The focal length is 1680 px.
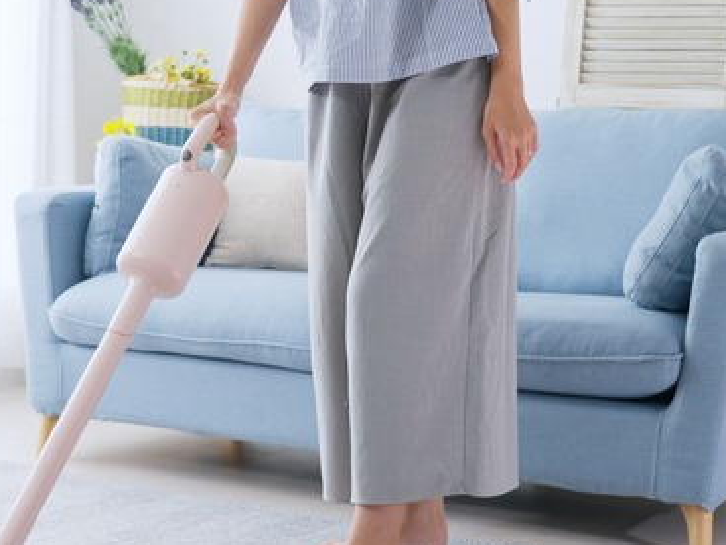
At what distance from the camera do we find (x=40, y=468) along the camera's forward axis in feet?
6.66

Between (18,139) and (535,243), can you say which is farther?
(18,139)

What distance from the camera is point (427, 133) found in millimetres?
2428

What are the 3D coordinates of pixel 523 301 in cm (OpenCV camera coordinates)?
(30, 5, 316)

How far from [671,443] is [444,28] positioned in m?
0.93

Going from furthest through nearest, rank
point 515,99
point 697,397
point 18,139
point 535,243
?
point 18,139, point 535,243, point 697,397, point 515,99

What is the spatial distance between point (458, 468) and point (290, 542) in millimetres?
487

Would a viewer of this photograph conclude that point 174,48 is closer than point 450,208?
No

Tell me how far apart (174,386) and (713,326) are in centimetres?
110

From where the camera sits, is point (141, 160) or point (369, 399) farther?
point (141, 160)

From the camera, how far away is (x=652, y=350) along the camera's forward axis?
2.94 m

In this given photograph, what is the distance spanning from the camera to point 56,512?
9.87 feet

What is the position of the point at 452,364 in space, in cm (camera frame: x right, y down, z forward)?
(13, 14, 249)

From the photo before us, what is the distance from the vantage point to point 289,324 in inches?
127

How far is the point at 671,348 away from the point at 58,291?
4.34 feet

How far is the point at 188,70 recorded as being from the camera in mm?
4510

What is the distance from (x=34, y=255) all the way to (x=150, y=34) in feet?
5.51

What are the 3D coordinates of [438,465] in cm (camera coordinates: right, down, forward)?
(11, 29, 250)

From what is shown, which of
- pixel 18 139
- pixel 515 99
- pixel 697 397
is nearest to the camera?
pixel 515 99

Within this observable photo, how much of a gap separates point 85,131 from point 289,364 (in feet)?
6.51

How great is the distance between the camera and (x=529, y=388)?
306cm

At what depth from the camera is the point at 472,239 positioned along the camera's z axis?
249 centimetres

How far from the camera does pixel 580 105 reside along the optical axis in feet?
13.9
